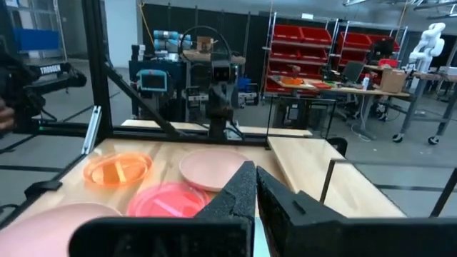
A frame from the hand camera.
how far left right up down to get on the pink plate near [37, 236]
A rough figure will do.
left: 32 cm; down: 23 cm
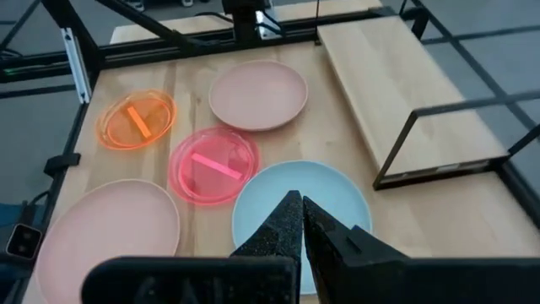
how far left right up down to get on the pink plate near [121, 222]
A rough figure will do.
left: 24 cm; down: 19 cm
